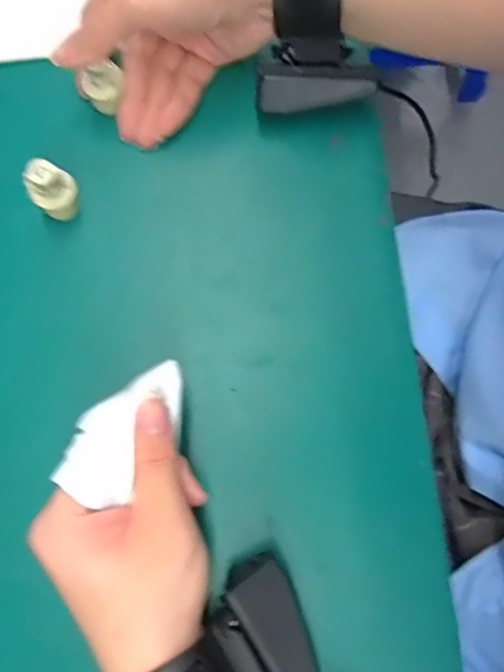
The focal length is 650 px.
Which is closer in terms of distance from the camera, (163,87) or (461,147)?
(163,87)

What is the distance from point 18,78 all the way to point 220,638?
0.34 m

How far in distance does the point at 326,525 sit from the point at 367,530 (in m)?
0.02

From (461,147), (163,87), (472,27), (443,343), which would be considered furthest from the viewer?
(461,147)

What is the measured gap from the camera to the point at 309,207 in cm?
38.4

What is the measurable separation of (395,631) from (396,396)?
123 millimetres

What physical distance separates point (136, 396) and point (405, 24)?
0.23 m

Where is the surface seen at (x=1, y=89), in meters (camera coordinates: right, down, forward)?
(-0.156, -0.152, 0.404)

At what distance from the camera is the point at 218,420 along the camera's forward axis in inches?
14.10

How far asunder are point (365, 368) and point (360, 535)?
9.1 centimetres

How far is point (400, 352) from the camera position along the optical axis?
37.0 centimetres

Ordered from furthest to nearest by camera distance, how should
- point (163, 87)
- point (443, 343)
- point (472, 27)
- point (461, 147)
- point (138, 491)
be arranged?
point (461, 147), point (443, 343), point (163, 87), point (472, 27), point (138, 491)

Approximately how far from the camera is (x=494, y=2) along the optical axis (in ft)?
1.01

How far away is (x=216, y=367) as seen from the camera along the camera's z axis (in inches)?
14.31

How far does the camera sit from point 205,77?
387 mm

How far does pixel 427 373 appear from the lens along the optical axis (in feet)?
1.51

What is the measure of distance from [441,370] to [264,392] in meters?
0.16

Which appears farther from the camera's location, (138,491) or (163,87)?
(163,87)

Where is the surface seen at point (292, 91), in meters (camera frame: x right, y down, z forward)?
(0.023, -0.138, 0.367)

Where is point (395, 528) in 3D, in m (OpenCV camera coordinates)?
(0.077, 0.104, 0.348)

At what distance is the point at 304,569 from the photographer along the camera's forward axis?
1.123 feet

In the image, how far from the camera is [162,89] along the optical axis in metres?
0.38
